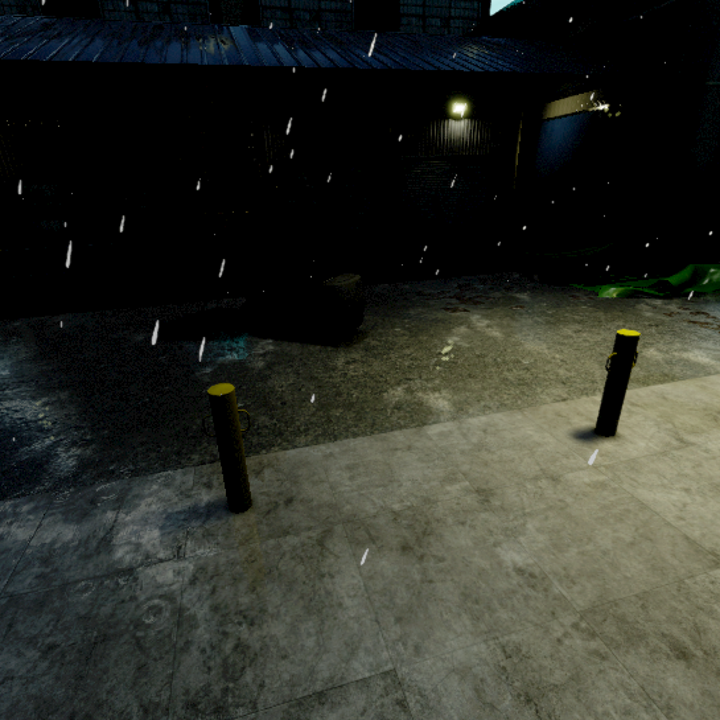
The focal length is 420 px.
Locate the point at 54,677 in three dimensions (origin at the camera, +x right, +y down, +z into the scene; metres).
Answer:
(-1.85, 1.93, 2.47)

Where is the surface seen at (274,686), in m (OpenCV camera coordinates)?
(-0.51, 1.91, 2.43)

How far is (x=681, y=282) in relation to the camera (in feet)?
34.9

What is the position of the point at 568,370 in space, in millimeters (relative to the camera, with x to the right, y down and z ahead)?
(3304, 179, 6851)

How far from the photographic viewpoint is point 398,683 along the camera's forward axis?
2.44m

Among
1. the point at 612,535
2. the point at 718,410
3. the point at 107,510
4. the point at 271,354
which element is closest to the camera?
the point at 612,535

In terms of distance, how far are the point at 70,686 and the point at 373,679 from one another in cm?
180

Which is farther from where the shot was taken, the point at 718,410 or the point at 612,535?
the point at 718,410

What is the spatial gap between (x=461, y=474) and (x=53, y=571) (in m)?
3.58

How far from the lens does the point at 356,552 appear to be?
3327 millimetres

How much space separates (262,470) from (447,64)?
13.1 m

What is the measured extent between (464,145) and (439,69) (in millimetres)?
7387

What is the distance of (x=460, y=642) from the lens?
2.66 m

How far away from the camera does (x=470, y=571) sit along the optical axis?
316 cm

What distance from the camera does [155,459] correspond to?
4.79 metres

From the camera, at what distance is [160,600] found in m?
2.94

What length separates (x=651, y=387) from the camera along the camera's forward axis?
591 centimetres

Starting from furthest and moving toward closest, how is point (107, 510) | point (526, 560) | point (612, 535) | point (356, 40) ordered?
point (356, 40), point (107, 510), point (612, 535), point (526, 560)

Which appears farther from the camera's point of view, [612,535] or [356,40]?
[356,40]

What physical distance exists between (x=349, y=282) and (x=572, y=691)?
6537 mm

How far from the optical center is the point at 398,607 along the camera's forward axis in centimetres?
289

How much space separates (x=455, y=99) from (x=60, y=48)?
45.8 ft

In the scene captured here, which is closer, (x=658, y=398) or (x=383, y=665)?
(x=383, y=665)
